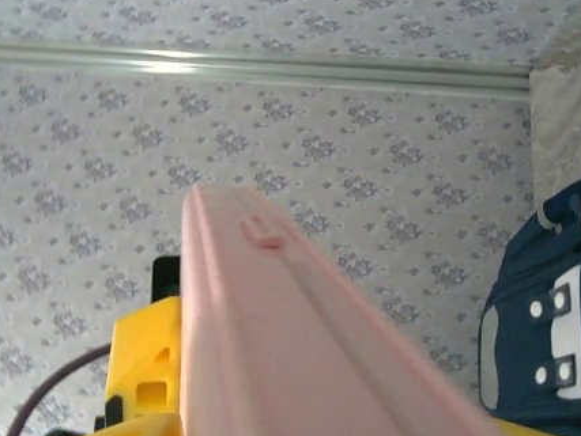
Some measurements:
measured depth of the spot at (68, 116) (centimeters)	82.7
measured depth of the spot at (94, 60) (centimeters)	82.8
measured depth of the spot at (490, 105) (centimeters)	80.2
